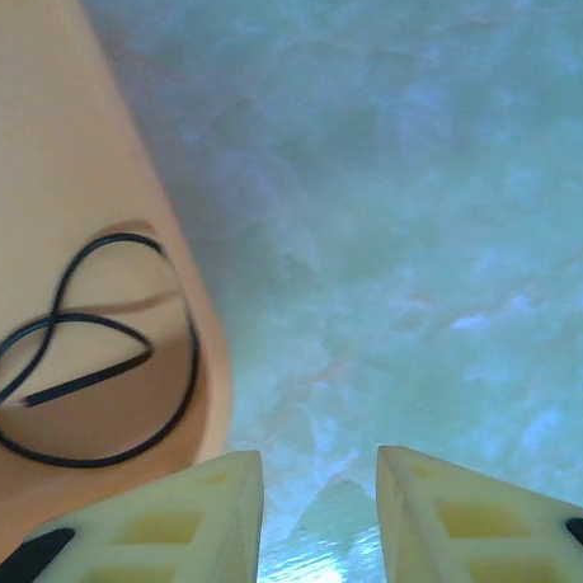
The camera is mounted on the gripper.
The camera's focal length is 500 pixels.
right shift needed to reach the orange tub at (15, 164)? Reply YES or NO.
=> NO
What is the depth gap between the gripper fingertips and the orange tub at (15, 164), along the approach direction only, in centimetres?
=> Close to 11.9 centimetres.
